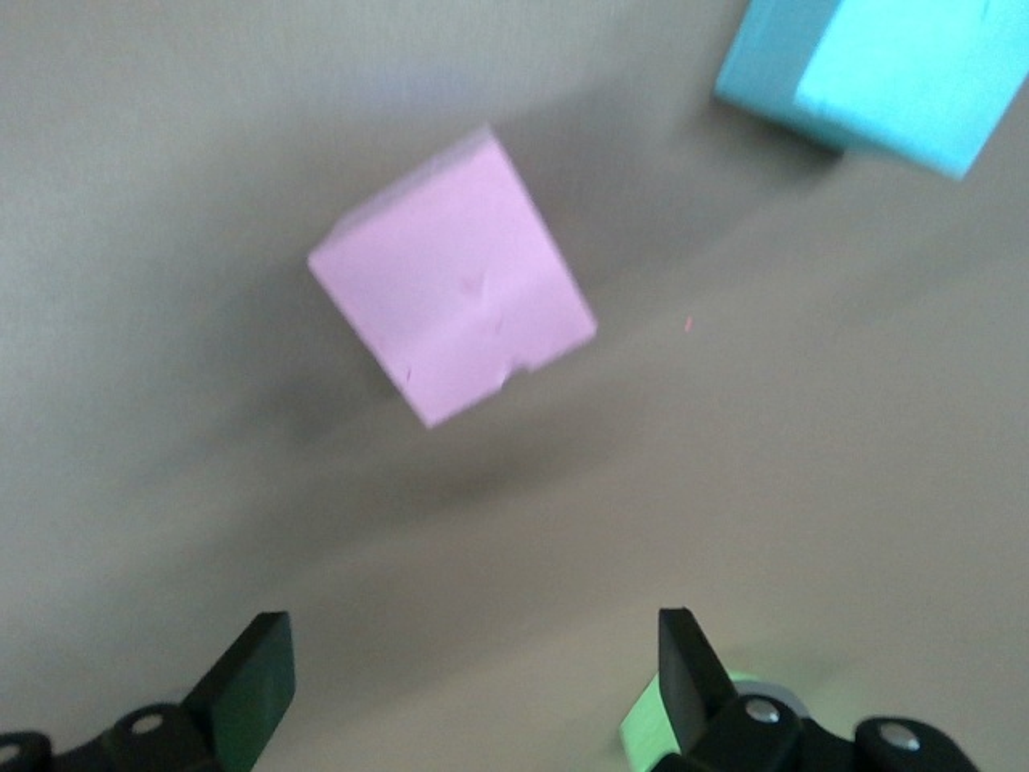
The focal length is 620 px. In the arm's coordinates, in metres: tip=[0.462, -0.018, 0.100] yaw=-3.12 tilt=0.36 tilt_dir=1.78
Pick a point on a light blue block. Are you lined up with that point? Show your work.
Light blue block: pixel (875, 73)
Where the gripper would land: (470, 417)
Offset right in the picture ≈ 0.106 m
Offset up in the picture ≈ 0.128 m
Picture right, in the arm's axes = (cos(yaw), sin(yaw)) = (cos(-3.12), sin(-3.12)) = (-1.000, -0.022)
Picture up, in the arm's axes = (-sin(yaw), cos(yaw)) = (0.022, -1.000)
Move = offset right × picture right + offset up × picture up = 0.106 × (-1.000, -0.022) + 0.128 × (0.022, -1.000) = (-0.103, -0.130) m
Goal = tip + move = (0.462, -0.018) + (-0.103, -0.130) = (0.359, -0.148) m
Length of the move = √((-0.103)² + (-0.130)²) = 0.166 m
Lined up (within 0.02 m)? 0.166 ≥ 0.02, so no
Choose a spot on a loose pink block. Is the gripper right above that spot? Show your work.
Loose pink block: pixel (452, 277)
Where the gripper would land: (470, 417)
Offset right in the picture ≈ -0.003 m
Offset up in the picture ≈ 0.078 m
Picture right, in the arm's axes = (cos(yaw), sin(yaw)) = (cos(-3.12), sin(-3.12)) = (-1.000, -0.022)
Picture up, in the arm's axes = (-sin(yaw), cos(yaw)) = (0.022, -1.000)
Move = offset right × picture right + offset up × picture up = -0.003 × (-1.000, -0.022) + 0.078 × (0.022, -1.000) = (0.005, -0.078) m
Goal = tip + move = (0.462, -0.018) + (0.005, -0.078) = (0.467, -0.096) m
Length of the move = √(0.005² + (-0.078)²) = 0.078 m
Lined up (within 0.02 m)? 0.078 ≥ 0.02, so no
